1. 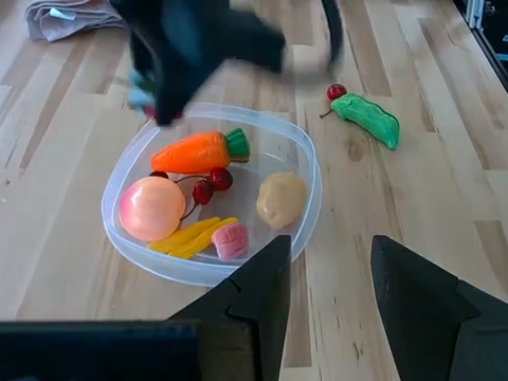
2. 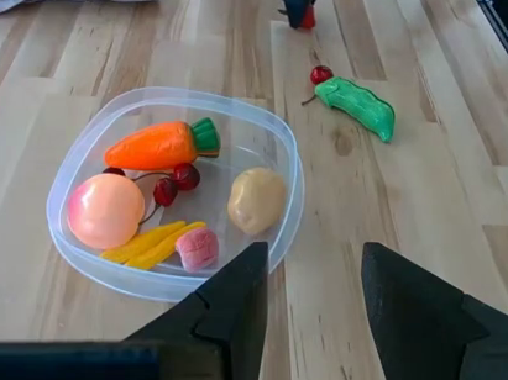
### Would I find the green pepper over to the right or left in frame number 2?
Right

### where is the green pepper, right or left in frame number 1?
Right

